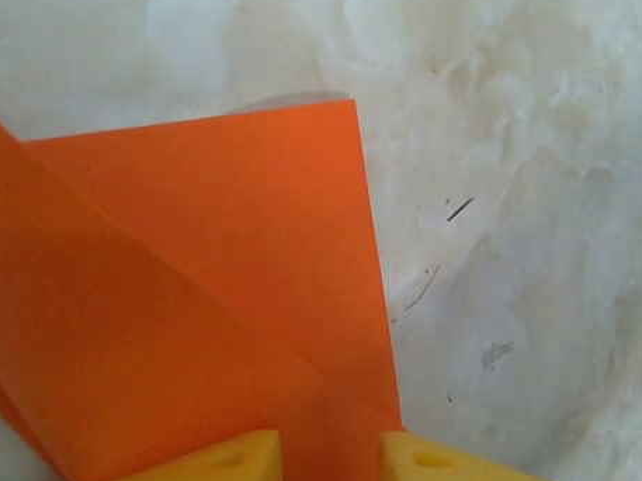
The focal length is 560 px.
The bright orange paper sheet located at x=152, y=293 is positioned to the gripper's left.
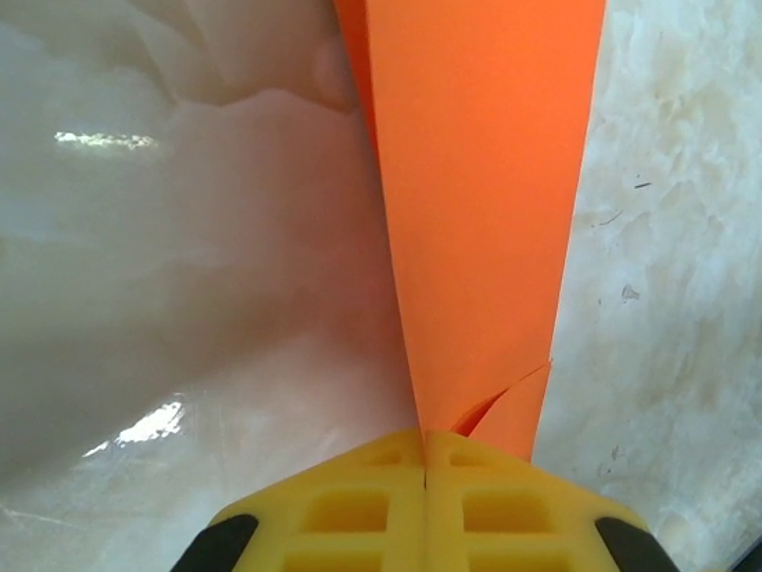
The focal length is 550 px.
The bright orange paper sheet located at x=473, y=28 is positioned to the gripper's right.
